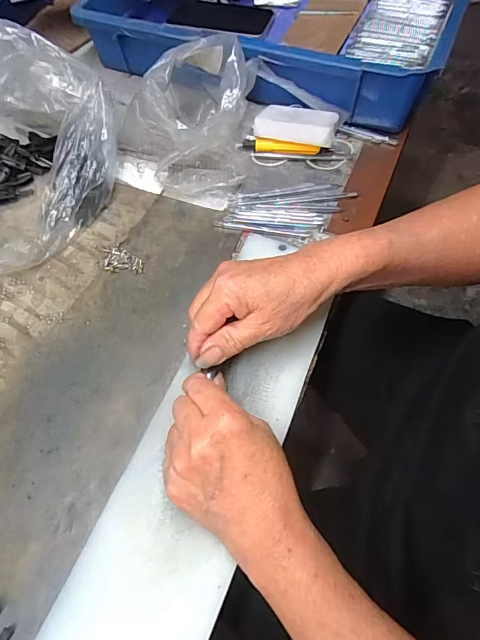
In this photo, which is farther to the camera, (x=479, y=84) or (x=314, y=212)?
(x=479, y=84)

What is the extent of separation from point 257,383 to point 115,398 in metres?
0.11

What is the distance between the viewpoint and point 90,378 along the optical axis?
343 millimetres

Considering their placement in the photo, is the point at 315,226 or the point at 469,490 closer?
the point at 469,490

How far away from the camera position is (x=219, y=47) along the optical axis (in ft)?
1.37

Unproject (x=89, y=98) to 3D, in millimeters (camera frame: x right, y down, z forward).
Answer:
(-146, -213, 385)

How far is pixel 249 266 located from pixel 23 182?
29.8 cm

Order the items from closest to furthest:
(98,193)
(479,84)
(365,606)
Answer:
(365,606) → (98,193) → (479,84)

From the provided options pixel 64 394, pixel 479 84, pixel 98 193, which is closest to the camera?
pixel 64 394

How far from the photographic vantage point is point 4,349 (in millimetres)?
352

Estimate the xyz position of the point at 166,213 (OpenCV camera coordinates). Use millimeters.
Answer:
(-76, -110, 422)

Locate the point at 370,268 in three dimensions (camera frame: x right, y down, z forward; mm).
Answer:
(90, -37, 306)

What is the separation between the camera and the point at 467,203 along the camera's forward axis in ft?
1.07

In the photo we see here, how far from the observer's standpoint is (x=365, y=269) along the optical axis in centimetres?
30.3

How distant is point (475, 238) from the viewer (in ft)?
1.04

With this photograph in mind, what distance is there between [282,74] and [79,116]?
216mm

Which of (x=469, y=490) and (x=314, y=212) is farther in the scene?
(x=314, y=212)

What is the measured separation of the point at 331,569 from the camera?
24.6 centimetres

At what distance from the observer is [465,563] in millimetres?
239

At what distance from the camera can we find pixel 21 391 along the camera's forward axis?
336 millimetres

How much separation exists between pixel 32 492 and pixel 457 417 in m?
0.29

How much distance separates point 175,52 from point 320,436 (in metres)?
0.80

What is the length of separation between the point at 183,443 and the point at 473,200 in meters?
0.27
